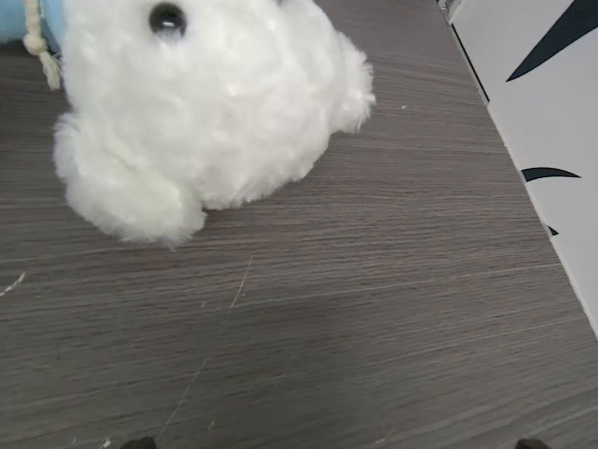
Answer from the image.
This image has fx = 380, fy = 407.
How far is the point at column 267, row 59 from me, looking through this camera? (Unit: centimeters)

14.2 cm

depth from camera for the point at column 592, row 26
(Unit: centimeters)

30.9 cm

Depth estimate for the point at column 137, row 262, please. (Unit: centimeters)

18.0 cm

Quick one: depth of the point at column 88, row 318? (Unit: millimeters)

165 mm

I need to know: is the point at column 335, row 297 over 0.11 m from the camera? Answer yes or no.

yes

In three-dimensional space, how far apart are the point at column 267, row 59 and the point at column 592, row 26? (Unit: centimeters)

33.3 cm

